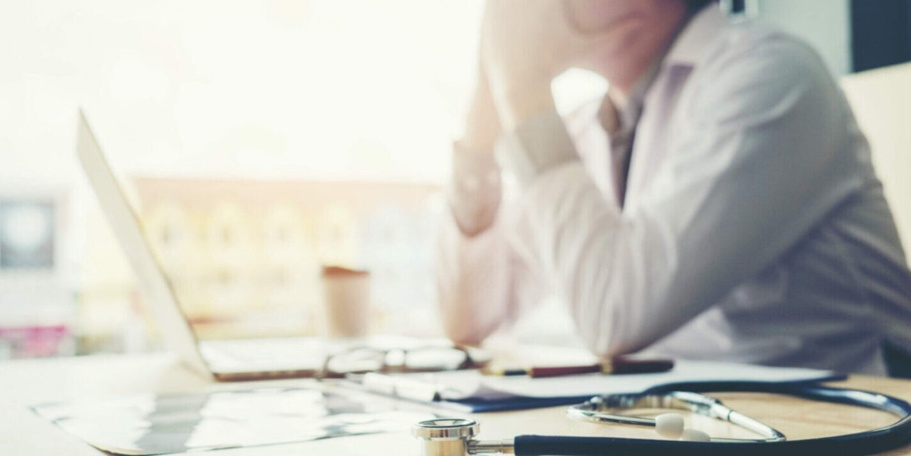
what depth is the paper cup at (346, 301) at
Answer: 104.8 cm
The document at (563, 386) is how far from the camera?
Answer: 61.9 cm
Say how far the pen at (588, 369) is from the document at (563, 386).
Answer: 7.1 cm
Is the laptop at (169, 305) out past 200 cm from the camera?
Answer: no
Can you tell how much farther the camera is from the surface at (629, 68) than from the eyeglasses at (398, 360)?
Answer: 36.2 cm
checking depth order, the pen at (588, 369) or the surface at (562, 264) nearer the camera?
Answer: the pen at (588, 369)
